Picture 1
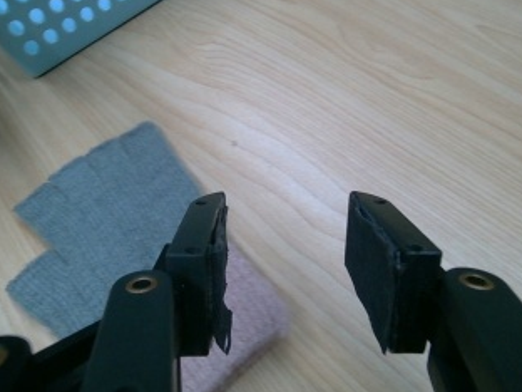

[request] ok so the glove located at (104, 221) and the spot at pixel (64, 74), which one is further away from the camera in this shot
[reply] The spot at pixel (64, 74)
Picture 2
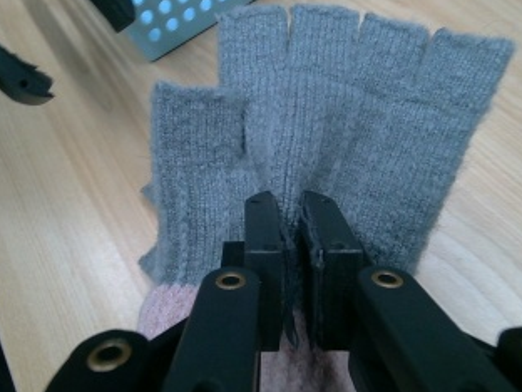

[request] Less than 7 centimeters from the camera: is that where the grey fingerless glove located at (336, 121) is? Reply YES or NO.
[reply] NO
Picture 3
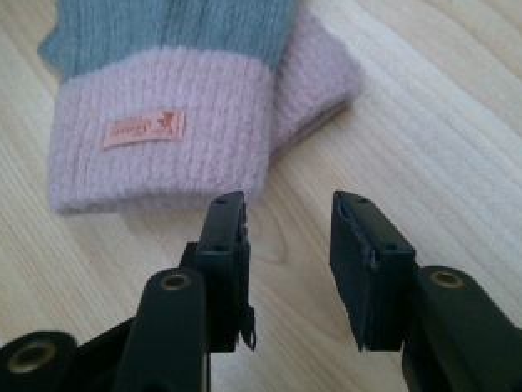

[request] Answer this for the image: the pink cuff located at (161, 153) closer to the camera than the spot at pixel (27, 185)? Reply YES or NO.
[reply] YES
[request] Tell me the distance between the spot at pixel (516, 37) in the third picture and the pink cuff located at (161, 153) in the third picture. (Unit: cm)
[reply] 14.5 centimeters
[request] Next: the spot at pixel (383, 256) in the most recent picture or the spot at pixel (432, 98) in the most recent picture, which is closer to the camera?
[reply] The spot at pixel (383, 256) in the most recent picture
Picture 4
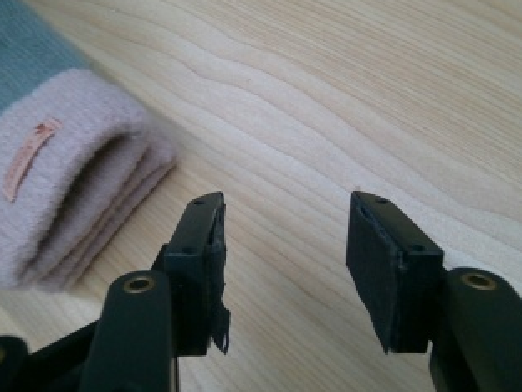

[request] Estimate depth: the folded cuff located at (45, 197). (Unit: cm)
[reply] 11.8 centimeters
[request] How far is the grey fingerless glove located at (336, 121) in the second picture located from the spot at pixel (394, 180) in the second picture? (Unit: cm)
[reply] 2.6 centimeters
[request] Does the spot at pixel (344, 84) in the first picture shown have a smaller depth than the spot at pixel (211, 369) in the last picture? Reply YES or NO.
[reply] NO
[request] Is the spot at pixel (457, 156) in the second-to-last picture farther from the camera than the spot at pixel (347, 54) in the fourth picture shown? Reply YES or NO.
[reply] NO
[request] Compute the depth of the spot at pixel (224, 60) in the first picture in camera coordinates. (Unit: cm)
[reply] 25.6 centimeters
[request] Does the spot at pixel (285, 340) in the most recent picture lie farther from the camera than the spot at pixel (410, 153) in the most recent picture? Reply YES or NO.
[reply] NO
